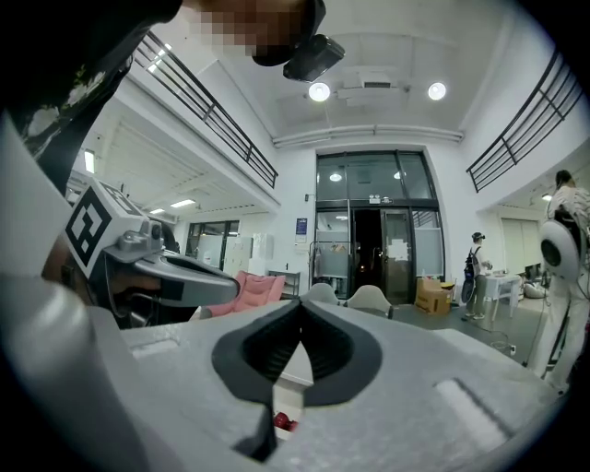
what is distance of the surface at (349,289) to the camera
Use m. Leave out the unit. 3.406
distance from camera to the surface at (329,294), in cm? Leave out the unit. 166.1
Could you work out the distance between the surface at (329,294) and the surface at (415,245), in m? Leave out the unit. 3.080
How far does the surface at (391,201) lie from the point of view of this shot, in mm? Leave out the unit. 3435
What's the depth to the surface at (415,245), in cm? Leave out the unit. 306.2
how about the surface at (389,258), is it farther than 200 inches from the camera no
